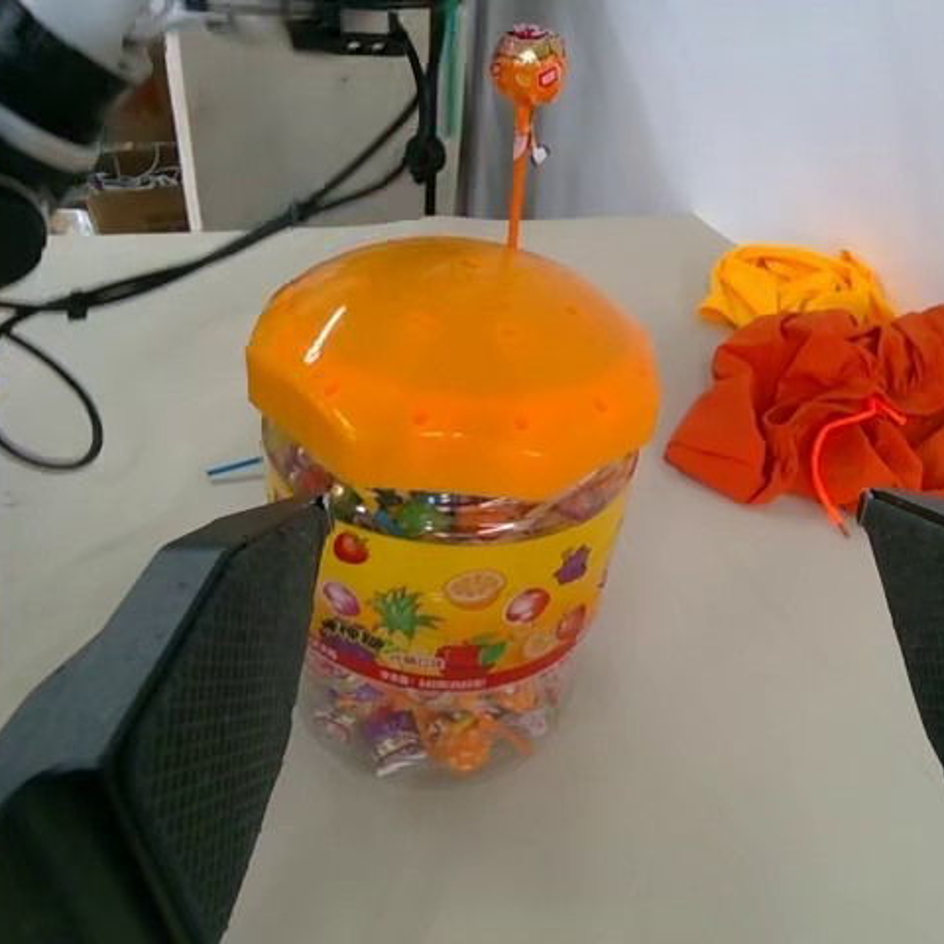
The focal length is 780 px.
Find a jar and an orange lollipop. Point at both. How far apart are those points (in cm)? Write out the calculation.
Jar: at (451, 388), depth ≈ 23.1 cm
Orange lollipop: at (530, 58), depth ≈ 21.5 cm
Offset across the image ≈ 9.3 cm
Depth offset = 23.1 - 21.5 = 1.6 cm
Distance = √(offset across the image² + depth offset²) = √(9.3² + 1.6²) = 9.4 cm
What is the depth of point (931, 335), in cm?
63.8
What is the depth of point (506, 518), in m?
0.249
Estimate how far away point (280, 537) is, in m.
0.085
